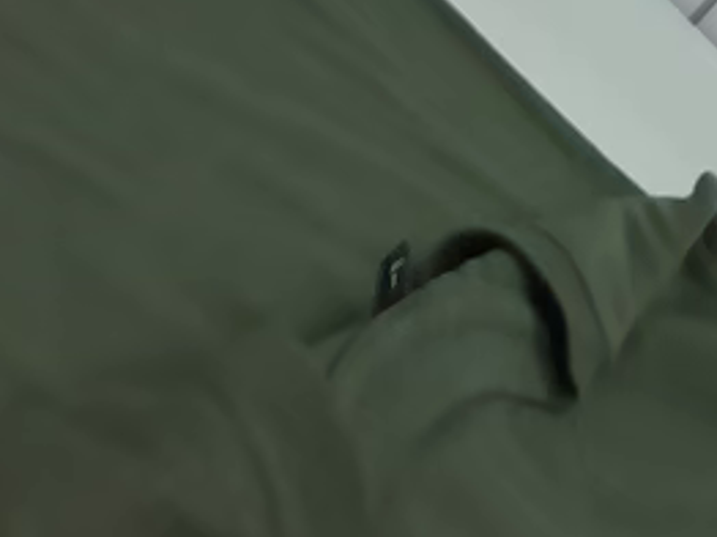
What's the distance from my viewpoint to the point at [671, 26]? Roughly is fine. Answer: 91 cm.
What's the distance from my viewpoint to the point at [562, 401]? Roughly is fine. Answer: 49 cm.
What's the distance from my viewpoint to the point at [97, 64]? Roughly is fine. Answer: 45 cm.
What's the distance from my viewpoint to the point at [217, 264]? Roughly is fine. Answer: 42 cm.
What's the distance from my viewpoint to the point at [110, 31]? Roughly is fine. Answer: 47 cm.
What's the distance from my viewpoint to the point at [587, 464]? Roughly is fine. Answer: 47 cm.
